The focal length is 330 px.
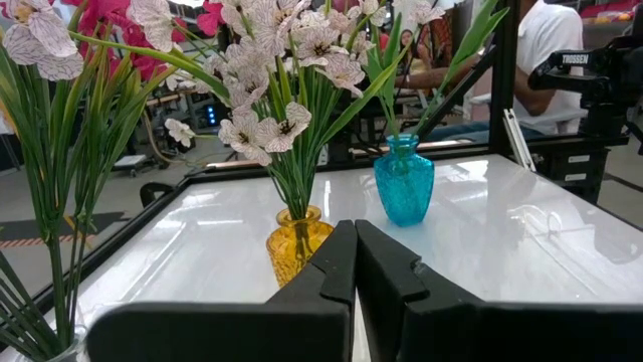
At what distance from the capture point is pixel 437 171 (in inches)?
26.31

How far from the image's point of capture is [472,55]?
388 millimetres

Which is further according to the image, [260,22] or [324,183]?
[324,183]

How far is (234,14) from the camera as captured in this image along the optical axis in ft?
0.707

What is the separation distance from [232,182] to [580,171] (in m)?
0.801

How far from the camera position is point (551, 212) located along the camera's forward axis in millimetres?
457

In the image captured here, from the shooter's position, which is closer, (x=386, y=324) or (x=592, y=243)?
(x=386, y=324)

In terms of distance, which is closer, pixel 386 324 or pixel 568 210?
pixel 386 324

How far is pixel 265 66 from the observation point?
0.201 metres

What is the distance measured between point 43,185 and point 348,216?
0.398 m

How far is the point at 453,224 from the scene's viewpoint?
0.461 m

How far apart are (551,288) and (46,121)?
0.432 m

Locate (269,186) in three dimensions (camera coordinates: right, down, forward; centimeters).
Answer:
(-11.6, 0.4, 69.4)

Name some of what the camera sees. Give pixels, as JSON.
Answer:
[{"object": "white shirt", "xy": [549, 40]}]

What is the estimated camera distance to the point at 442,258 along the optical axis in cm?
39.3

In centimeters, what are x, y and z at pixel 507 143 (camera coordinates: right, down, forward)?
(40.5, -9.1, 71.3)

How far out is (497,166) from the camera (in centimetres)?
65.5

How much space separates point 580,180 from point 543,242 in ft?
1.607
